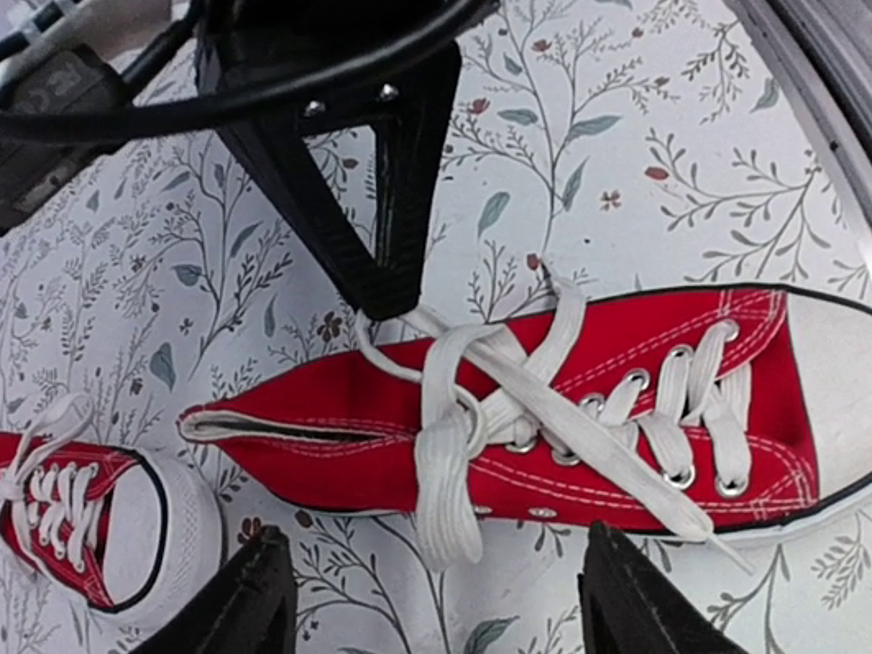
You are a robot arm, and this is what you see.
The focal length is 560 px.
Operator: Moving forward 2 centimeters along where it's aimed, does the hand stay short of the red shoe near (x=698, y=414)?
Robot: Yes.
Operator: Give the lateral move that would center the gripper on the red shoe near (x=698, y=414). Use centimetres.
Robot: Right 7.2 centimeters.
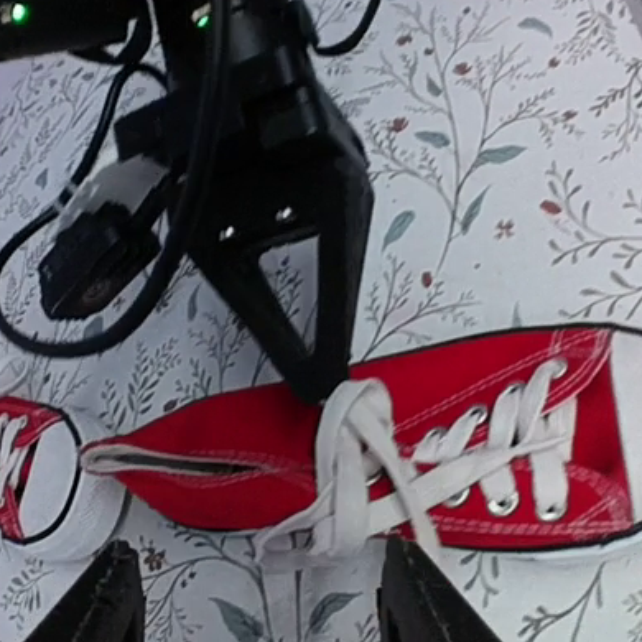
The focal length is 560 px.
Operator: Moving forward 3.5 centimeters along where it's aimed, does the hand stay short of the red shoe near (x=563, y=440)?
Robot: Yes.
Operator: Give the lateral move that would center the gripper on the red shoe near (x=563, y=440). Use centimetres.
Robot: Right 9.6 centimeters.
